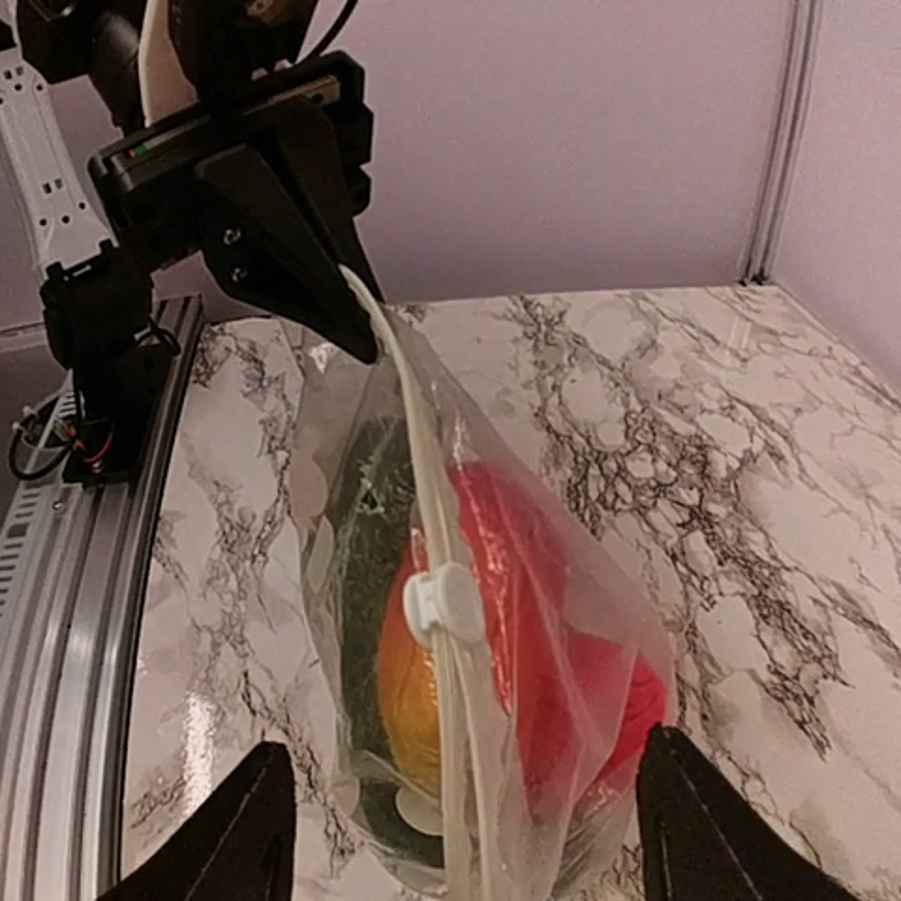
end effector centering move for the bag seen at 472,657 = right by 0.2 cm, then up by 0.3 cm
the bag seen at 472,657 axial distance ahead of gripper = 2.4 cm
